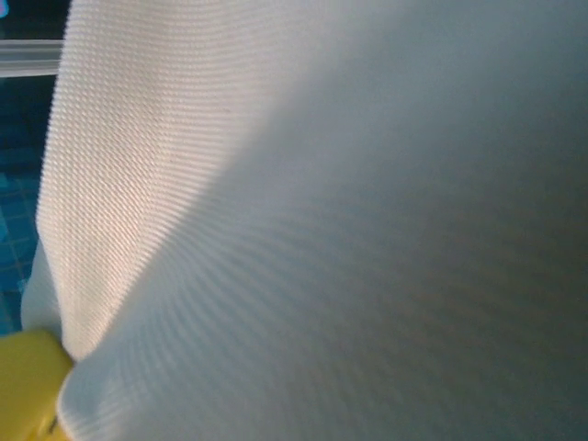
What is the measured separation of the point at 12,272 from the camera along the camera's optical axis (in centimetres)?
56.5

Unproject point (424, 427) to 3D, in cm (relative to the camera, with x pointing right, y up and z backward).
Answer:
(2.0, -3.1, -5.5)

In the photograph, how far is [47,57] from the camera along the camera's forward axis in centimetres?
59.1

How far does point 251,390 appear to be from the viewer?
65 mm

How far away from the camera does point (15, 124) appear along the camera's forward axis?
58.2 centimetres

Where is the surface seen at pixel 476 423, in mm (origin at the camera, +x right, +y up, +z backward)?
(28, -30, -54)

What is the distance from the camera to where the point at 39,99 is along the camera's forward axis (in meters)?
0.60

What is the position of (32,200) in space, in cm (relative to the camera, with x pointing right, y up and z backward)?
(-43.3, 3.9, -58.6)

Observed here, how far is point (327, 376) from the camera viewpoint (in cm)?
6.2

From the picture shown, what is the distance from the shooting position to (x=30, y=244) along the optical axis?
580 mm

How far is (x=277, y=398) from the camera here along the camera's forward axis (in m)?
0.06

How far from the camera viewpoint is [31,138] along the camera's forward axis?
592mm
